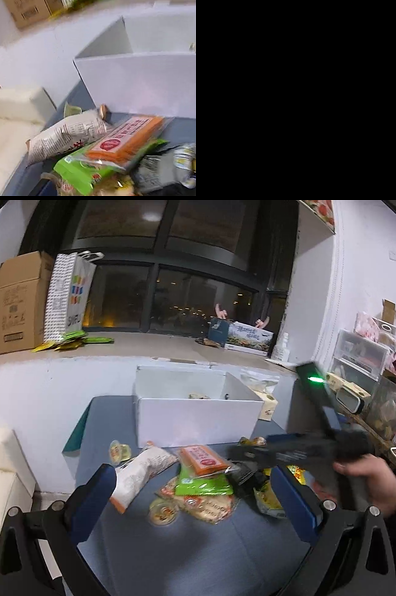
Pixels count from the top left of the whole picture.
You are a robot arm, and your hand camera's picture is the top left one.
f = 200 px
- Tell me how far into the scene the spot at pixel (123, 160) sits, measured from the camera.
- 21.2 cm.
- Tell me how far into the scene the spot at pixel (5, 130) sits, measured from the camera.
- 103.9 cm.
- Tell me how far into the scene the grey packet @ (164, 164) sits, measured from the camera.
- 18.7 cm.
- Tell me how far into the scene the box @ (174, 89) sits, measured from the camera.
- 26.9 cm.
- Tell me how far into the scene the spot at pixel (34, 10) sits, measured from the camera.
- 80.4 cm.
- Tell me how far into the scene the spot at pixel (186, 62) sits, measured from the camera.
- 23.1 cm.
